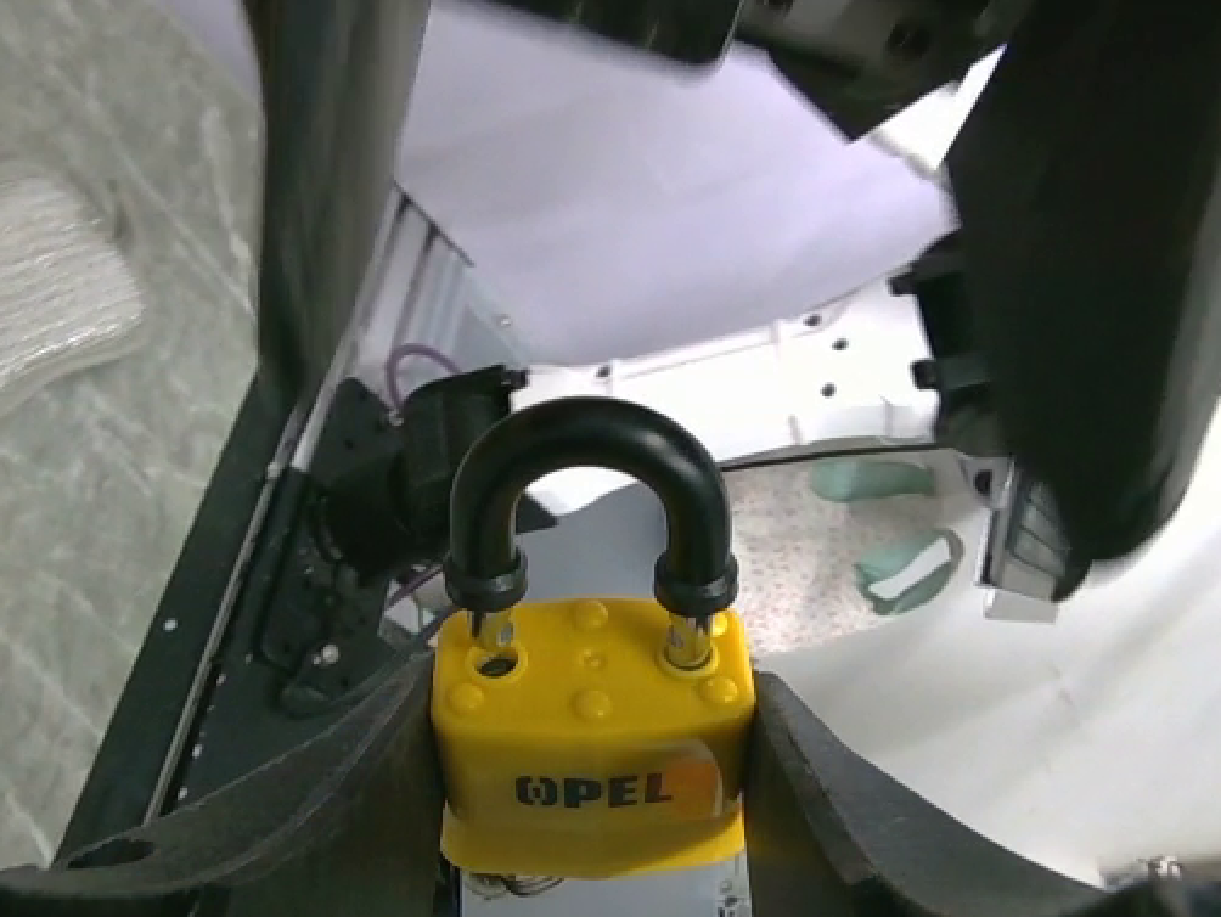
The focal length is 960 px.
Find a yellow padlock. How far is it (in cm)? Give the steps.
Location: (589, 721)
Edge pixels: (441, 638), (743, 638)
Size in pixels = 743 - 441 = 302 px
True size ≈ 4.2 cm
Distance from the camera = focal length * true size / size in pixels = 960 * 4.2 / 302 = 13.4 cm
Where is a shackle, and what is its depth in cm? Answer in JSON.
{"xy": [563, 434], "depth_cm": 10.9}
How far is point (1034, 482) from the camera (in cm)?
9.2
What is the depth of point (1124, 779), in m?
1.744
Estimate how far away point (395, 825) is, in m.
0.103
